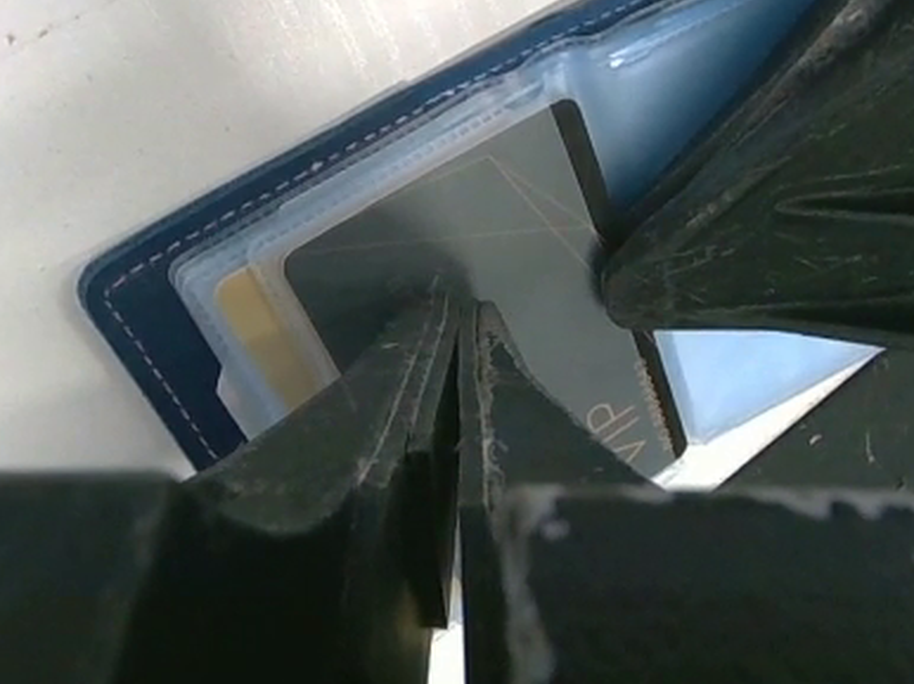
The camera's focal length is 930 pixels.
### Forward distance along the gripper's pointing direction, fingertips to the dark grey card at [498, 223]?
approximately 1.4 centimeters

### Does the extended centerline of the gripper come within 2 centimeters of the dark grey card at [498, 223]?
yes

